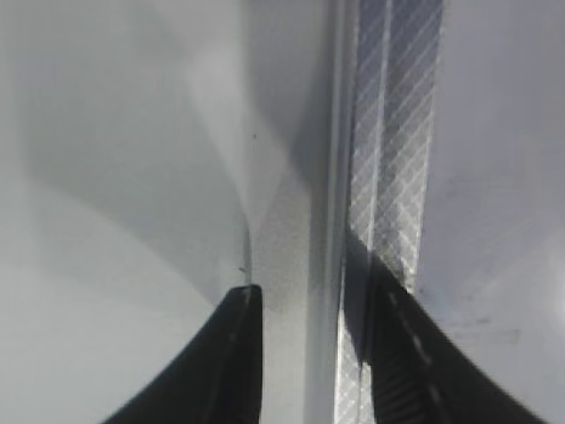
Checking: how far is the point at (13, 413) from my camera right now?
11.8 cm.
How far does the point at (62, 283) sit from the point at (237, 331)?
3.3 cm.
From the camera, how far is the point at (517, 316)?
12.6 cm.
